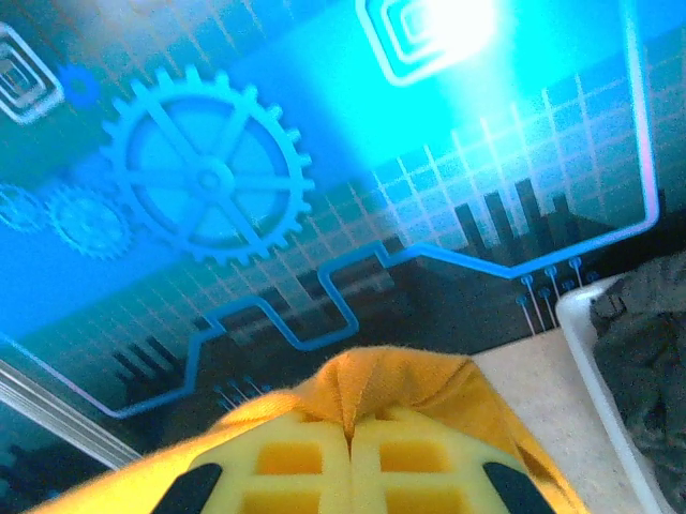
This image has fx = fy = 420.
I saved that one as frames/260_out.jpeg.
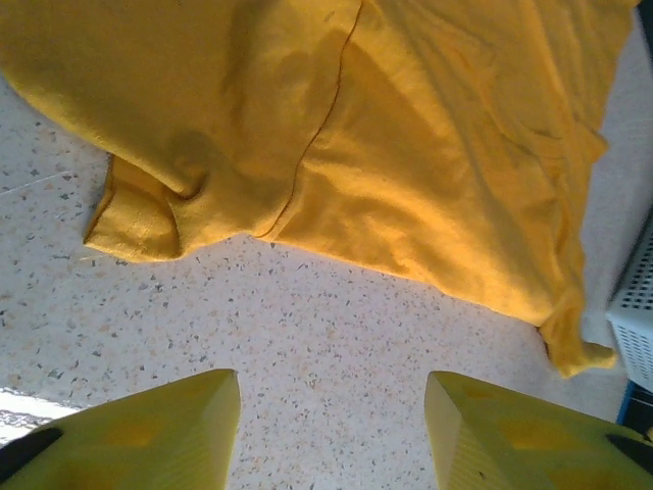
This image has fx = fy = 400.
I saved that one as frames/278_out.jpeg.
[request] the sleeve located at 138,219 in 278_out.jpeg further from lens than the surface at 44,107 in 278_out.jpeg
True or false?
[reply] True.
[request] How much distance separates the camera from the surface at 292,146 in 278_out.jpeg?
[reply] 22.0 cm.
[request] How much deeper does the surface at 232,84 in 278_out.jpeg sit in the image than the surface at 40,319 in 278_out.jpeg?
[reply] 2.8 cm.
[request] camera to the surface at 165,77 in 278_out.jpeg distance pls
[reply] 17.9 cm.
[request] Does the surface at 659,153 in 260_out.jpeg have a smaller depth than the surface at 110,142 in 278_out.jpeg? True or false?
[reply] False.
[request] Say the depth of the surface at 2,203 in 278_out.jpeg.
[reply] 15.9 cm.
